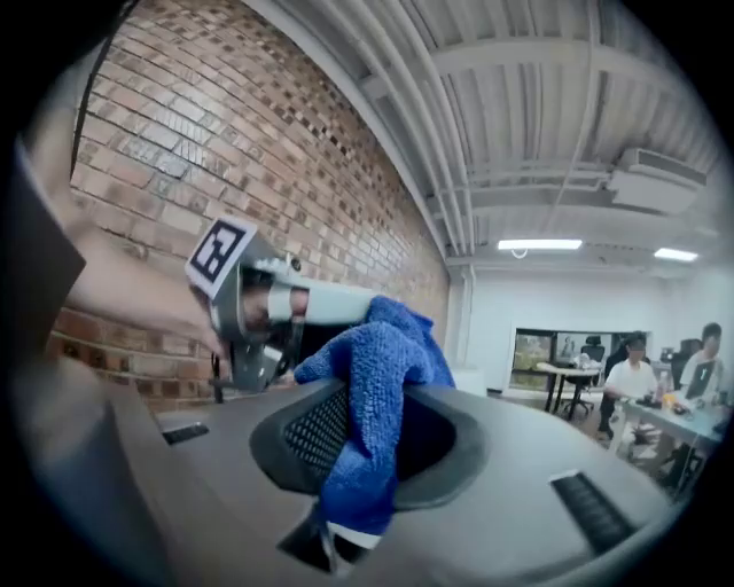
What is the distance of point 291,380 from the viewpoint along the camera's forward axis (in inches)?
22.25

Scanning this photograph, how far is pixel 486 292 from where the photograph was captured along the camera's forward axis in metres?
3.127

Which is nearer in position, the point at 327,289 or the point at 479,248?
the point at 327,289

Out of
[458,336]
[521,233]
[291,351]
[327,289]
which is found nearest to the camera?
[327,289]

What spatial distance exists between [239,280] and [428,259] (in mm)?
2136

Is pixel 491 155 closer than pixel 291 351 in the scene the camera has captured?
No

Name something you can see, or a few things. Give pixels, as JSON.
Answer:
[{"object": "cloth", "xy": [376, 383]}]

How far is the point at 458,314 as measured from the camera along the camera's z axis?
3.365 metres

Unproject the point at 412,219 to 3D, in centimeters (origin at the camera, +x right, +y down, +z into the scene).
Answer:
(42.7, -68.6, 156.6)

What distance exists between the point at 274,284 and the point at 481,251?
352.6cm

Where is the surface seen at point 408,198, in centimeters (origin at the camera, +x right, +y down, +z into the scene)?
(38.5, -86.3, 148.9)

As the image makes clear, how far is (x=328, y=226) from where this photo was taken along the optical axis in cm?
70.6

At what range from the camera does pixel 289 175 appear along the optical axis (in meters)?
0.531

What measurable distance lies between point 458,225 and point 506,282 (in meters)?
1.971

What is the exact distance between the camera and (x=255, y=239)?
11.3 centimetres

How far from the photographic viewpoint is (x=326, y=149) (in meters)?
0.657

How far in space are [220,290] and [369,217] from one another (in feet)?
3.184

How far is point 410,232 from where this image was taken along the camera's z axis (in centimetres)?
149.9
